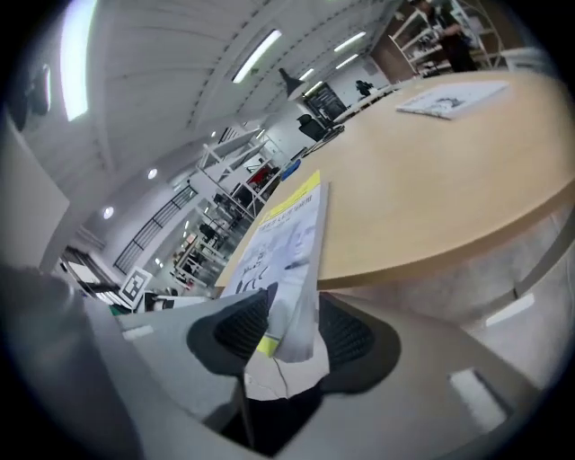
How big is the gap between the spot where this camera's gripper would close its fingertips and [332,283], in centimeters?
4.4

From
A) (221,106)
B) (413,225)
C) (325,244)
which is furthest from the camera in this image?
(221,106)

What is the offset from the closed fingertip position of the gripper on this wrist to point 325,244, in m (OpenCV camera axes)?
(0.044, -0.033, 0.034)

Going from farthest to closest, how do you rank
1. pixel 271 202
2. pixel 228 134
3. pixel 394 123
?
pixel 228 134
pixel 271 202
pixel 394 123

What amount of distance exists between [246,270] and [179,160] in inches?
386.00

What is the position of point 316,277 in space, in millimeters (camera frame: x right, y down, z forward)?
(25, 48, 123)

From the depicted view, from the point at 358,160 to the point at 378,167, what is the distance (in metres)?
0.073

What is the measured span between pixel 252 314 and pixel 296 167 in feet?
2.184

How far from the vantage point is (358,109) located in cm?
123.7

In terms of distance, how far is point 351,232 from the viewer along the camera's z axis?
0.123 meters

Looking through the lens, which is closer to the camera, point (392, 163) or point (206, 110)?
point (392, 163)

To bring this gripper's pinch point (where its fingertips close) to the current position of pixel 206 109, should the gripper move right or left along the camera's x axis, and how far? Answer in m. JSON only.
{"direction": "left", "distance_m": 1.633}

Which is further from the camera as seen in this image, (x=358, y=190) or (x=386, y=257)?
(x=358, y=190)

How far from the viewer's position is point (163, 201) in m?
5.648

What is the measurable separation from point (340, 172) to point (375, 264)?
0.204 m

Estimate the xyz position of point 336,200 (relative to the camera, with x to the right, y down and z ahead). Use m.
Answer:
(0.064, -0.035, 0.182)

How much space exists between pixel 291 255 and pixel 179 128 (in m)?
3.503

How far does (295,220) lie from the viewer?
0.714 feet

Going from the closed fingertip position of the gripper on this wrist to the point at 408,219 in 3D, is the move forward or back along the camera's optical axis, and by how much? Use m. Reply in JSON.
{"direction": "back", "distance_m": 0.021}

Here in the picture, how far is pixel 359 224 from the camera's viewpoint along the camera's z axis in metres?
0.122

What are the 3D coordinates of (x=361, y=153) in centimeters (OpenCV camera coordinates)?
(13.8, -14.2, 23.0)

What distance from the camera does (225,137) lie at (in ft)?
19.021

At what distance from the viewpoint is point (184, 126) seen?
2.030m

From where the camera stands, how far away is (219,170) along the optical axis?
5502mm

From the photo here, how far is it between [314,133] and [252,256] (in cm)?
239.8

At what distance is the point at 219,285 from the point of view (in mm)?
321

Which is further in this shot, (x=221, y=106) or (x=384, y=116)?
(x=221, y=106)
